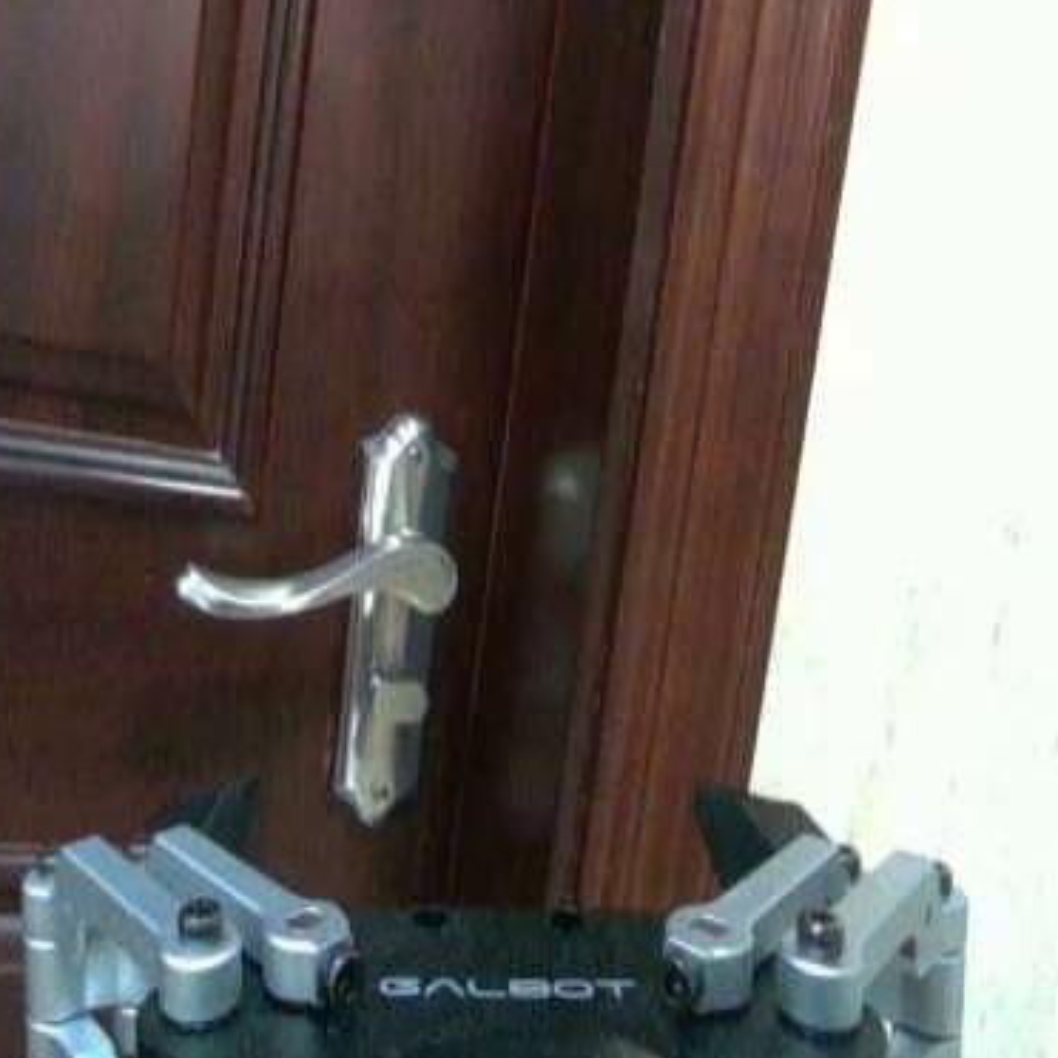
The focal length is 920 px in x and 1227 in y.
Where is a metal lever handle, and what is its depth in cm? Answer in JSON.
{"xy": [408, 570], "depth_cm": 38.7}
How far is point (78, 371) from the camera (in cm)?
38.2
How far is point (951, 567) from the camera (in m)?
0.417
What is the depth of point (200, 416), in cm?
40.0
